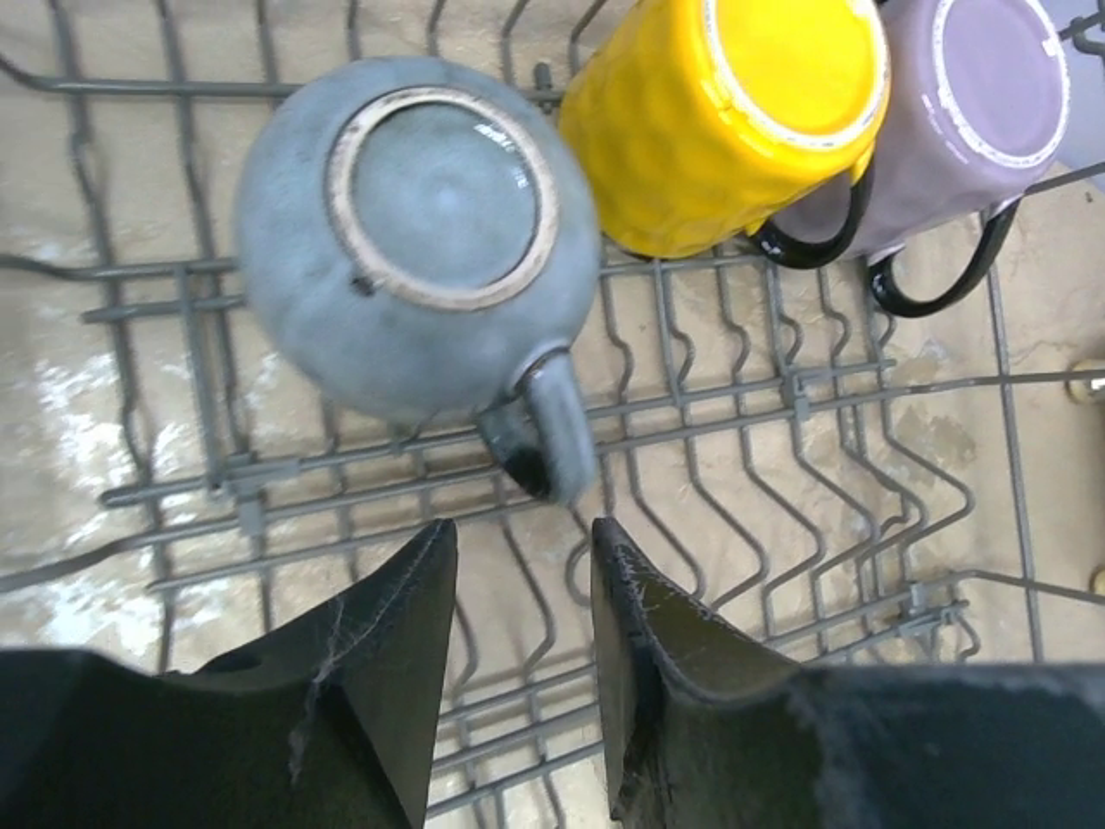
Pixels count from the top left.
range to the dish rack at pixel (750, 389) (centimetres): 30
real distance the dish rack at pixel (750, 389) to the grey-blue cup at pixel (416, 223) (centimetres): 19
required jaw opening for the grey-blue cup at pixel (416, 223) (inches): 3
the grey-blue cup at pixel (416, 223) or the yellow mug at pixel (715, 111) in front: grey-blue cup
